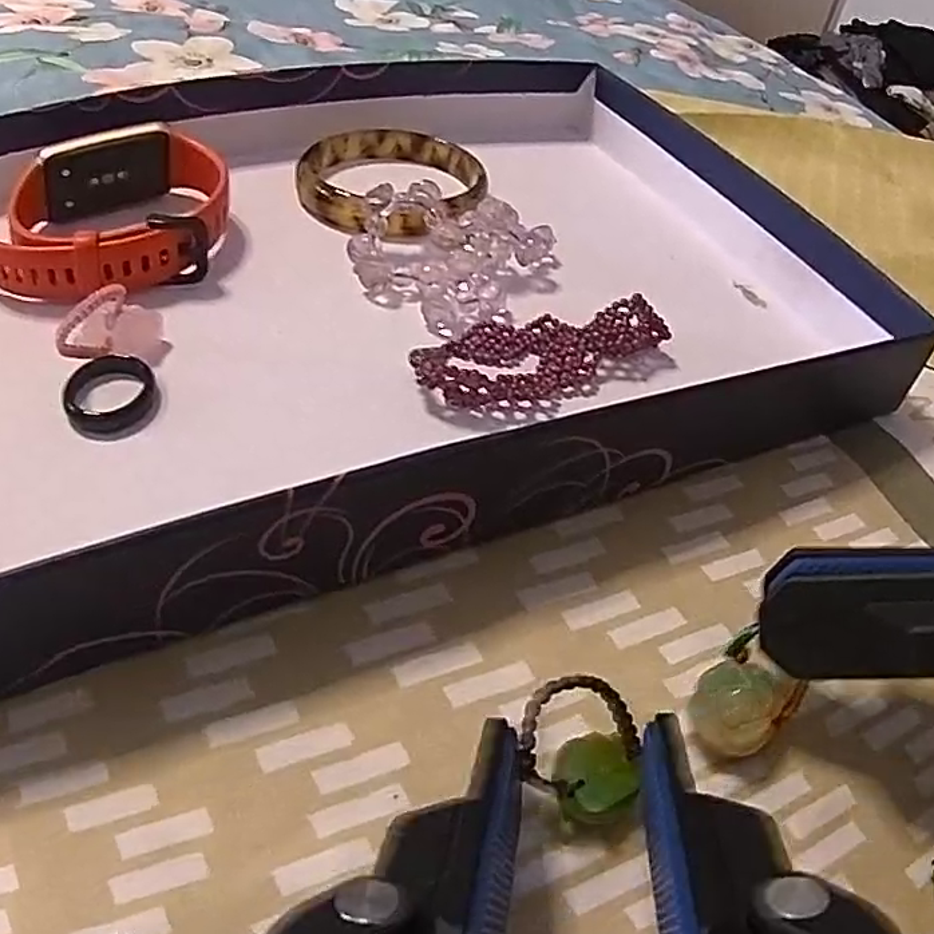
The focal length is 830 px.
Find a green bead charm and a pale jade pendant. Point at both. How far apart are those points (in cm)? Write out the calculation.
Green bead charm: at (589, 792), depth: about 12.7 cm
Pale jade pendant: at (733, 716), depth: about 13.9 cm
Gap across the image: about 2.7 cm
Depth gap = 13.9 - 12.7 = 1.2 cm
Total distance = sqrt(gap across the image^2 + depth gap^2) = sqrt(2.7^2 + 1.2^2) = 3.0 cm
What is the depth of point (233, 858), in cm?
11.1
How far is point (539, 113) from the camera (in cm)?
29.4
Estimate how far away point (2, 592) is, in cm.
9.8
